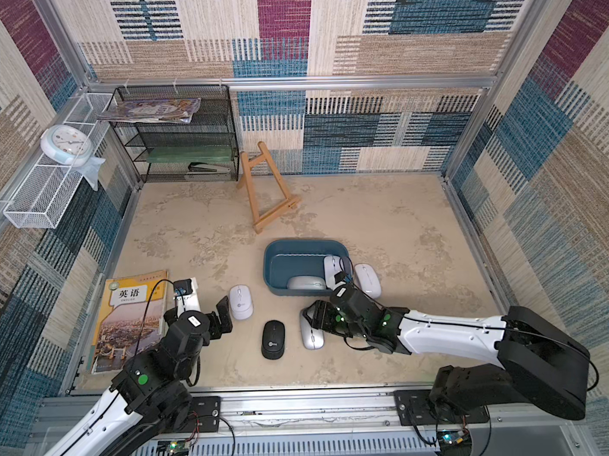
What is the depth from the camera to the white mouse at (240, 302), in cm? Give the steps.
Opposite edges: (240, 283), (240, 320)
Real size ~ 10.0 cm
Size in pixels = 320 - 283 = 37 px
Focal length ~ 330 px
Depth = focal length * real size / size in pixels = 330 * 10.0 / 37 = 89.2 cm
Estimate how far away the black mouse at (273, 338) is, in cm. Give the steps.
Opposite edges: (273, 318), (273, 359)
Real size ~ 10.1 cm
Size in pixels = 359 - 318 = 41 px
Depth = focal length * real size / size in pixels = 330 * 10.1 / 41 = 81.3 cm
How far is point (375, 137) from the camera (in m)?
1.146
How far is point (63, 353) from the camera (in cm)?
84.5
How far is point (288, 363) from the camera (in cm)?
82.1
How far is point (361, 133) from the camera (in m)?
1.132
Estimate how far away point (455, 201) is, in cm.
119.9
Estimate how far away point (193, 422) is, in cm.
73.1
